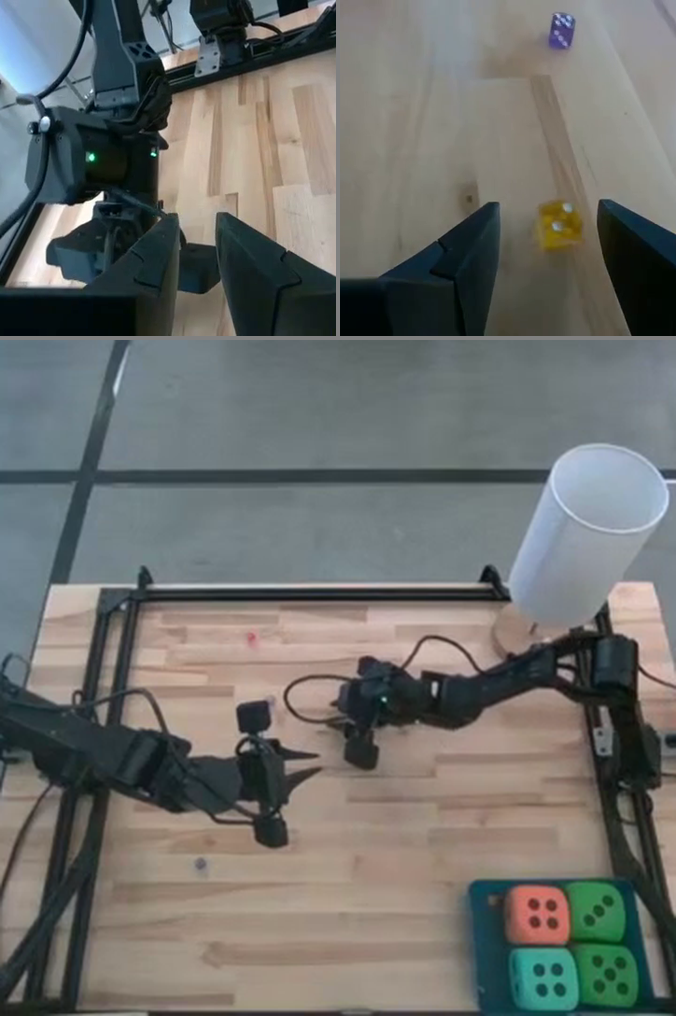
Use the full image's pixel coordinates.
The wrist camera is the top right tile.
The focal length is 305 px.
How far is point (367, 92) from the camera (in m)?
0.148
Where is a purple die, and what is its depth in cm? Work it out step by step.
Pixel: (562, 29)
Endpoints: (550, 30), (573, 33)
Span in pixels = √((573 - 550)² + (33 - 30)²) = 23 px
Physical span ≈ 1.3 cm
Distance from the camera = focal length × physical span / span in pixels = 305 × 1.3 / 23 = 17.2 cm
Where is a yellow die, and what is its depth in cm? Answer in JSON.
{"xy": [557, 227], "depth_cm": 11.3}
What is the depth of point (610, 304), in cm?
10.7
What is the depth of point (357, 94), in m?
0.146
